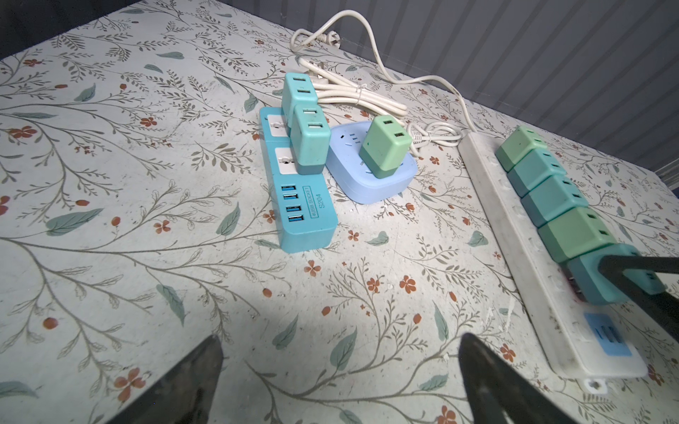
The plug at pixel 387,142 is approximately 4.5 cm in width.
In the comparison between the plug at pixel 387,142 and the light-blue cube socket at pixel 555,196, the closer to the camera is the plug.
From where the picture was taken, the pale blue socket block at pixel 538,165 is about 28.6 cm away.
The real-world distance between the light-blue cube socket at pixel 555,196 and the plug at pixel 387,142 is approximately 20.3 cm.
